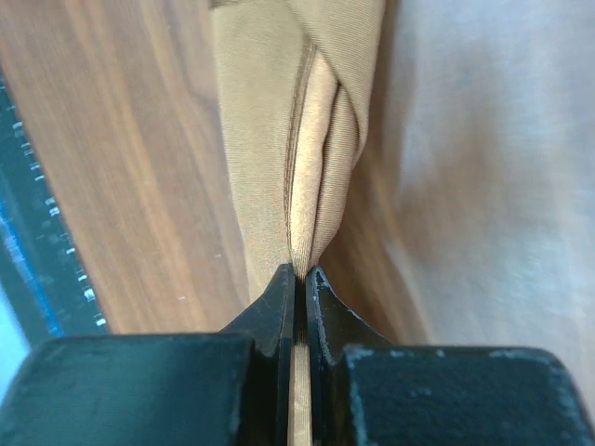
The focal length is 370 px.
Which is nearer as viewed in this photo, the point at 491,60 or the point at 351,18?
the point at 351,18

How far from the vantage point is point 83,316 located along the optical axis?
294mm

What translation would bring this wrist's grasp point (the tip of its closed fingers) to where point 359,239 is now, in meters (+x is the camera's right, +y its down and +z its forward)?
(0.029, -0.013, 0.036)

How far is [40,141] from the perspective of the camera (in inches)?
10.08

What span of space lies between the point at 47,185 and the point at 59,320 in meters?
0.117

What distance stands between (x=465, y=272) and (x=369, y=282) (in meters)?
0.047

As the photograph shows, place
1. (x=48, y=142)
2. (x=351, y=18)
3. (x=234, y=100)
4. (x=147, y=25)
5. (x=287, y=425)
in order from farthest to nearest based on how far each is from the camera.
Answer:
(x=48, y=142), (x=147, y=25), (x=234, y=100), (x=351, y=18), (x=287, y=425)

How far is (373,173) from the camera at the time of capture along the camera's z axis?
0.173 meters

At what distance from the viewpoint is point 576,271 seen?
0.152 meters

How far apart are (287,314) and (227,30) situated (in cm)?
10.4

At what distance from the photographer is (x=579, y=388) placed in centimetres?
16.5

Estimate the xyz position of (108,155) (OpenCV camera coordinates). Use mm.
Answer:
(-127, -47, 235)

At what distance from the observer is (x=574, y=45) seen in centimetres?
13.1

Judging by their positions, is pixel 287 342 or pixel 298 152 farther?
pixel 298 152

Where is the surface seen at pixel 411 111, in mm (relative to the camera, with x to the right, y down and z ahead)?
(46, -51, 158)

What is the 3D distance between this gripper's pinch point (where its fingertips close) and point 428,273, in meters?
0.067

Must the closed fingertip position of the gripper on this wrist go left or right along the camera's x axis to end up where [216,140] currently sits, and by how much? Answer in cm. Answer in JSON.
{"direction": "left", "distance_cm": 4.7}

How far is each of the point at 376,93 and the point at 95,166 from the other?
0.191 m

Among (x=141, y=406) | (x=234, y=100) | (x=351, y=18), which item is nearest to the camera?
(x=141, y=406)

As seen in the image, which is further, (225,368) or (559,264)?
(559,264)

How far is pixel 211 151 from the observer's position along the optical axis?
203 millimetres

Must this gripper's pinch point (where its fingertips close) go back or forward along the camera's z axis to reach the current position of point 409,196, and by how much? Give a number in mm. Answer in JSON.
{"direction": "forward", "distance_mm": 20}

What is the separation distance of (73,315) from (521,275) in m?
0.321

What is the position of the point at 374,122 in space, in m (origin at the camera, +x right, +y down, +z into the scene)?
(0.031, -0.048, 0.166)

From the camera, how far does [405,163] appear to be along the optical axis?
0.543 feet

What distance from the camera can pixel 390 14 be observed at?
5.92 inches

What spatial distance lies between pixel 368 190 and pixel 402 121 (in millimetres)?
35
